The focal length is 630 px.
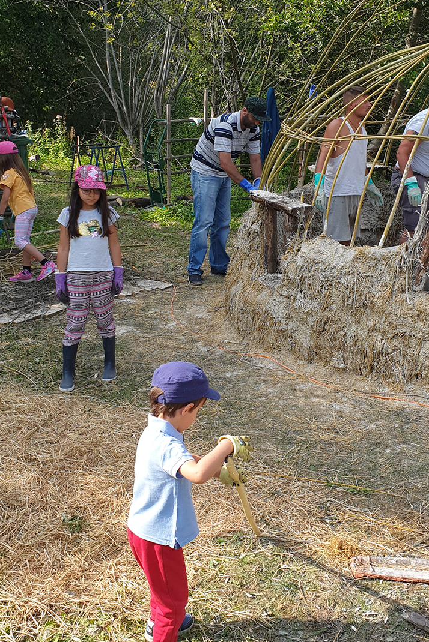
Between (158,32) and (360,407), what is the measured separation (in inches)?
496

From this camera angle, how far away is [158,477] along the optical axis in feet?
6.61

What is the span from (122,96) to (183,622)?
49.7ft

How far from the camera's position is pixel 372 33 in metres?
8.26

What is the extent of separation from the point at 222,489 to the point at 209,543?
0.44 metres

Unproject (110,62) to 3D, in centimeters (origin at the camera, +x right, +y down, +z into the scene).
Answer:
(-276, -686, 1611)

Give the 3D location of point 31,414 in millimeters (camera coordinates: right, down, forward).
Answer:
(-1155, 587, 3954)

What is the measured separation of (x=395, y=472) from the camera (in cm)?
342

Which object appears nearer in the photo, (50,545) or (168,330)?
(50,545)

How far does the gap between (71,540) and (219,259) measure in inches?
174

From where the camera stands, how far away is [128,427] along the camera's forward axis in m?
3.83

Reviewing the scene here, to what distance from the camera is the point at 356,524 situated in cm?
299

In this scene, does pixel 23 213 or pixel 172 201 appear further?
pixel 172 201

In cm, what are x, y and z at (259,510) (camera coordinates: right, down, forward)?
(22, 90, 307)

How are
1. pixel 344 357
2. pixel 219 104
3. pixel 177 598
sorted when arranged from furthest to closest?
1. pixel 219 104
2. pixel 344 357
3. pixel 177 598

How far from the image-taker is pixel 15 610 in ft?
8.02

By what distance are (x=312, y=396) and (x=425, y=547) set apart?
1.57 metres

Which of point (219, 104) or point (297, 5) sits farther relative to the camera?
point (219, 104)

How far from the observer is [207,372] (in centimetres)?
467

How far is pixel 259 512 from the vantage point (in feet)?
10.0

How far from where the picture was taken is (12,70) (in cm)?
1731

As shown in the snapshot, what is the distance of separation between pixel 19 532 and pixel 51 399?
141 centimetres

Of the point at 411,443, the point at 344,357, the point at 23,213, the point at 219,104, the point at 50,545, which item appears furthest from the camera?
the point at 219,104
